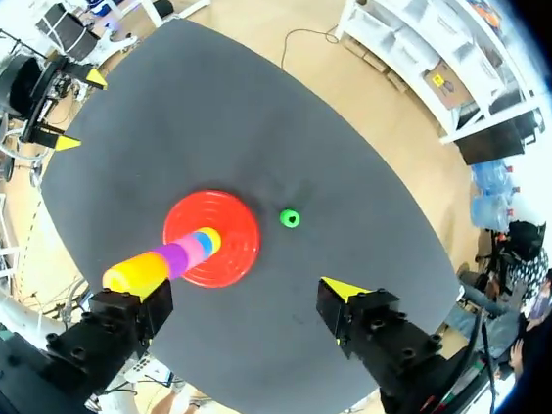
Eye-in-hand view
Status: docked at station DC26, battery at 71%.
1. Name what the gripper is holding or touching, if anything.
a stack of colourful cups
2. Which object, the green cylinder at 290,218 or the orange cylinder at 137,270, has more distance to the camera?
The green cylinder.
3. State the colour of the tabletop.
The tabletop is dark grey.
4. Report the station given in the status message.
DC26
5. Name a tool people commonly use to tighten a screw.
a screwdriver
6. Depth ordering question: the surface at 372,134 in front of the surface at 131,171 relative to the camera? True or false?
False.
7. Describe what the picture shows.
A robot gripper with yellow tips is at a stack of colourful cups over a red plate on a dark grey table, with a small green ring-shaped object nearby and a white shelf in the background.
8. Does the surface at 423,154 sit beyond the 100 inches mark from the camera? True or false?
False.
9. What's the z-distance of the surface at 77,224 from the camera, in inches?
13.0 inches.
